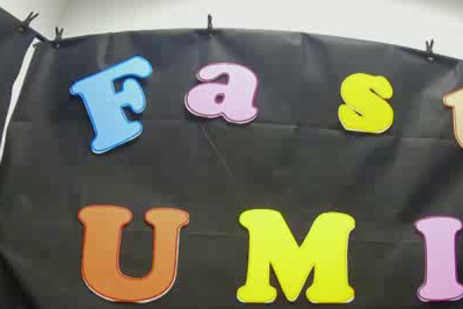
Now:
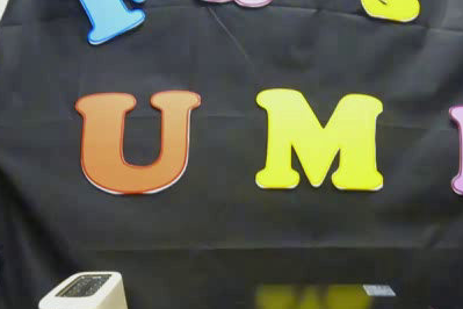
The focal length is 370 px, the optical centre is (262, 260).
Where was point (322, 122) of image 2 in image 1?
[298, 241]
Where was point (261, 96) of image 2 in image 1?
[244, 217]
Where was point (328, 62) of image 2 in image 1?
[306, 180]
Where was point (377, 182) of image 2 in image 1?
[349, 296]
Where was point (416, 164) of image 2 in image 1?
[385, 276]
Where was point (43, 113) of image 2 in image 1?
[49, 216]
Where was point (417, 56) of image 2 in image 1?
[388, 168]
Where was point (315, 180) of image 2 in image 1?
[290, 295]
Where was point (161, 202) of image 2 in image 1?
out of view
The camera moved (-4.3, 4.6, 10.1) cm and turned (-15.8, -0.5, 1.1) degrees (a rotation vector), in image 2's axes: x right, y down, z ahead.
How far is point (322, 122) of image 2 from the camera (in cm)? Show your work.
Match in image 1: (298, 241)
Lens distortion: too large to triangulate
Depth by eye ≈ 82.0 cm
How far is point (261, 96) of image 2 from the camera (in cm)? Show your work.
Match in image 1: (244, 217)
Lens distortion: too large to triangulate
Depth by eye ≈ 79.6 cm
